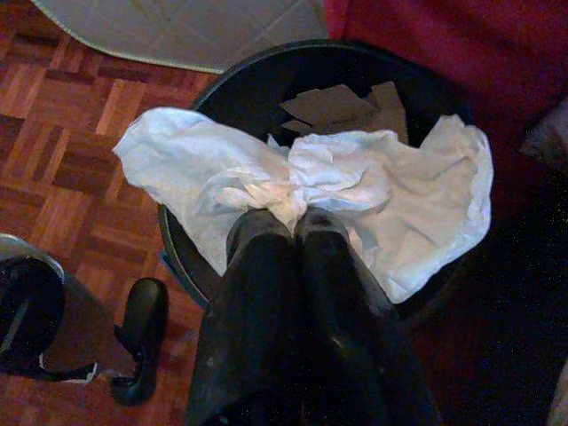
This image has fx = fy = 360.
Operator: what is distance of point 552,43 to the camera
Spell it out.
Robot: Twenty-four centimetres.
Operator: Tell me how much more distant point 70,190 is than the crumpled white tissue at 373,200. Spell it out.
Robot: Fifty-seven centimetres.
